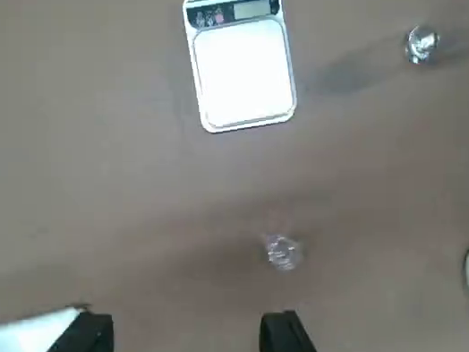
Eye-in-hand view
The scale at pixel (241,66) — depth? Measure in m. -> around 0.521 m
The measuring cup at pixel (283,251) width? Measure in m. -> around 0.064 m
